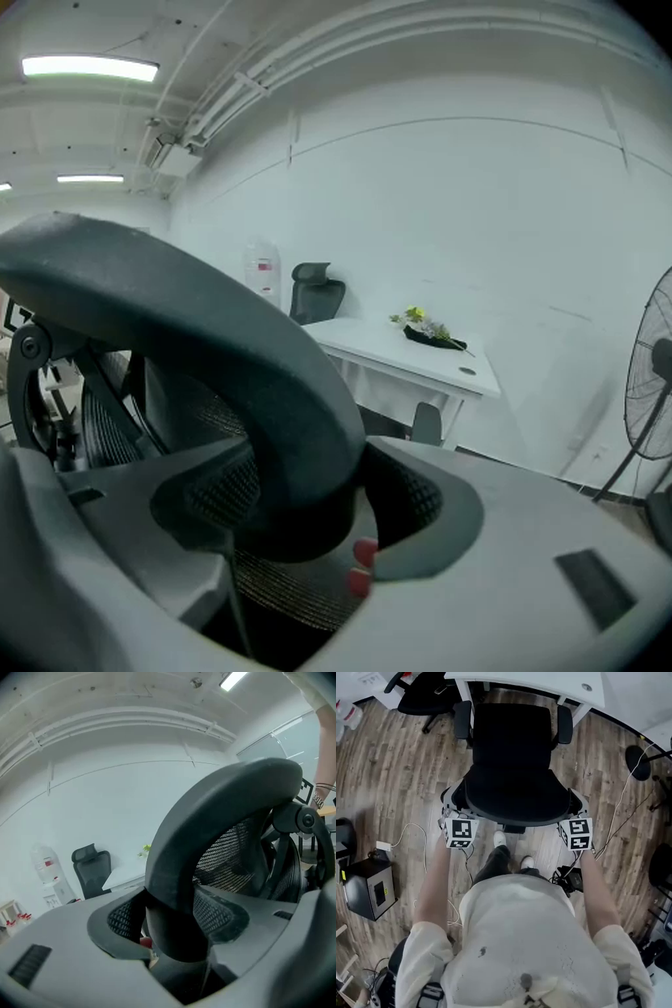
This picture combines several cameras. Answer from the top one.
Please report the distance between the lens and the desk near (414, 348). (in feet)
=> 3.1
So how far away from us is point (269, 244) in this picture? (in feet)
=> 5.7
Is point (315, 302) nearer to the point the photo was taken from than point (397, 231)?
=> no
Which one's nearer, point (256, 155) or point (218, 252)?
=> point (256, 155)
